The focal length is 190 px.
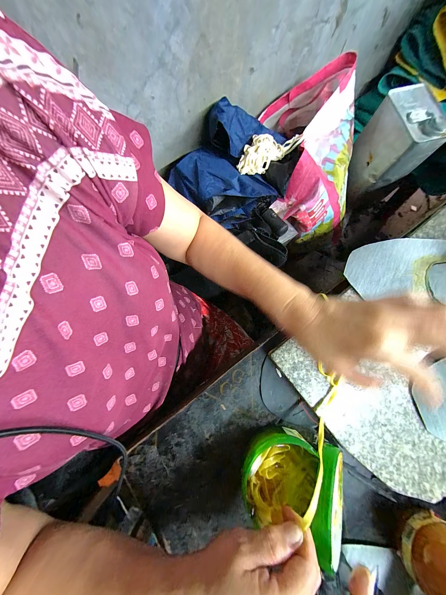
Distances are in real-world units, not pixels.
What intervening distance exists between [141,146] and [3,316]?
7.51 inches

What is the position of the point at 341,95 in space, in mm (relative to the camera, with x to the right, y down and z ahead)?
(261, -444, 414)

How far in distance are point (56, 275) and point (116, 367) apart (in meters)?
0.122

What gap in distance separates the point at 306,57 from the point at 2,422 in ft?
2.589

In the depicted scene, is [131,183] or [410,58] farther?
[410,58]

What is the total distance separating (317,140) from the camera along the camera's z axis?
44.8 centimetres

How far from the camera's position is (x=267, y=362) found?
11.23 inches

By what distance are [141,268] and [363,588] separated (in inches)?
12.76

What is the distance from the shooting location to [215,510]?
0.243 metres

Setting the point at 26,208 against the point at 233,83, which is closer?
the point at 26,208

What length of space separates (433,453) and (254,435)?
229mm

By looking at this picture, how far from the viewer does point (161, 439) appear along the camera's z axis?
262 mm

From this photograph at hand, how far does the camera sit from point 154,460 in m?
0.256

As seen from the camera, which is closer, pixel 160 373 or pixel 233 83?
pixel 160 373

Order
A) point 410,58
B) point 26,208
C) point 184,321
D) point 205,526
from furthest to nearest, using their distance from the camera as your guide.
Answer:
1. point 410,58
2. point 184,321
3. point 205,526
4. point 26,208

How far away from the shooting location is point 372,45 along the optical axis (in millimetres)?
512

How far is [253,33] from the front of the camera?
34.4 centimetres

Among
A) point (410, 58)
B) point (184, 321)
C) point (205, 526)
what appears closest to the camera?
point (205, 526)

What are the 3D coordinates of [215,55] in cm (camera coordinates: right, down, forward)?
(-1.3, -43.9, 34.2)

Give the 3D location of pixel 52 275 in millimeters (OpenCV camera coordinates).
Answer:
(-125, -16, 138)

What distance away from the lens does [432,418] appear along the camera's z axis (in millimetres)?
242

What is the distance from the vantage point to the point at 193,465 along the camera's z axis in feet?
0.838

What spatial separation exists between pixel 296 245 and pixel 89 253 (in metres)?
0.587
